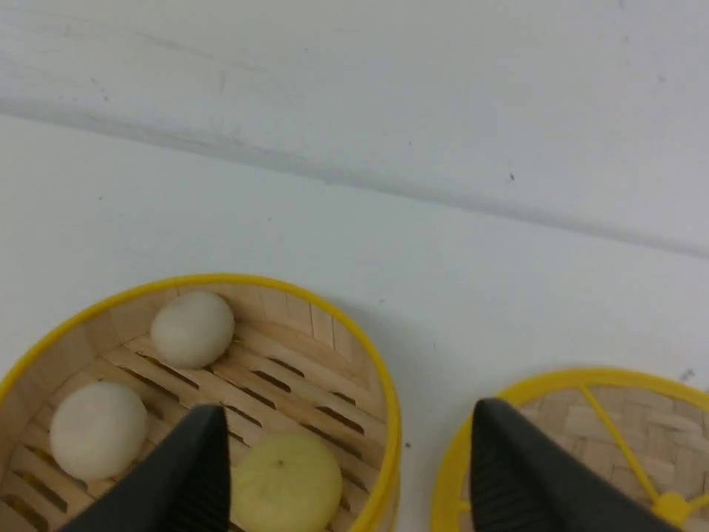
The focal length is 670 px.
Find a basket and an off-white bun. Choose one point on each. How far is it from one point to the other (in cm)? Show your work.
Basket: pixel (299, 377), depth ≈ 42.1 cm
Off-white bun: pixel (194, 322), depth ≈ 40.8 cm
Offset across the image ≈ 7.3 cm
Depth offset = 42.1 - 40.8 = 1.3 cm
Straight-line distance = √(offset across the image² + depth offset²) = √(7.3² + 1.3²) = 7.4 cm
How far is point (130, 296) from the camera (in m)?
0.426
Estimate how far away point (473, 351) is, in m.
0.473
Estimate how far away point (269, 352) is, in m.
0.439
